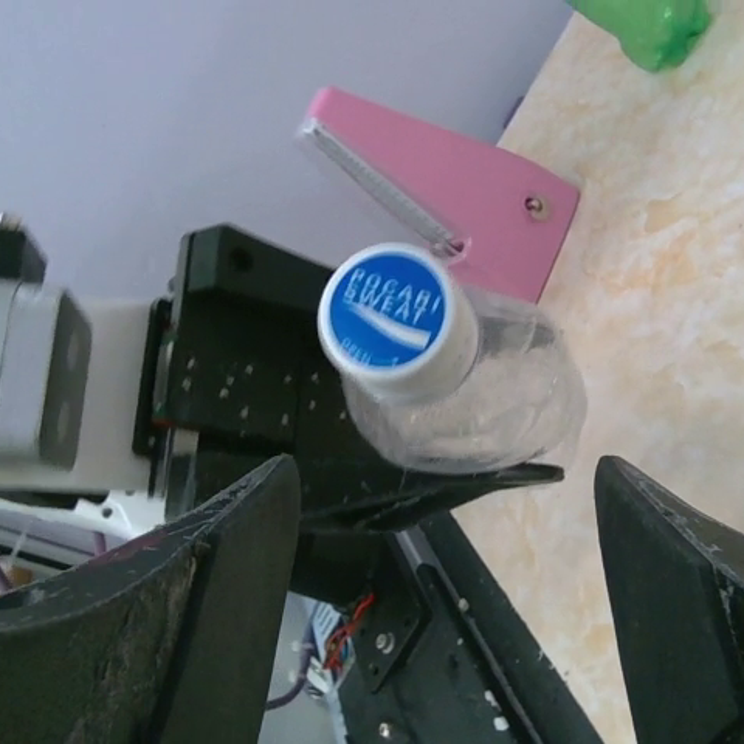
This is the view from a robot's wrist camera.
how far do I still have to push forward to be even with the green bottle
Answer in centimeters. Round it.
40 cm
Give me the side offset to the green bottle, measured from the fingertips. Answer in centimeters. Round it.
right 15 cm
